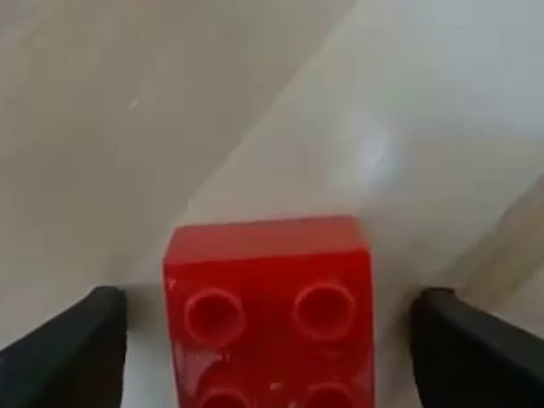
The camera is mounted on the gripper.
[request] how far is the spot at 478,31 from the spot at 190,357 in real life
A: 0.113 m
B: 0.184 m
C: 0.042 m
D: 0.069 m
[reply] D
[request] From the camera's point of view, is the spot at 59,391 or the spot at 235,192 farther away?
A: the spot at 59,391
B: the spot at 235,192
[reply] B
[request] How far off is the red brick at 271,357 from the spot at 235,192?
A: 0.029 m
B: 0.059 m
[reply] A
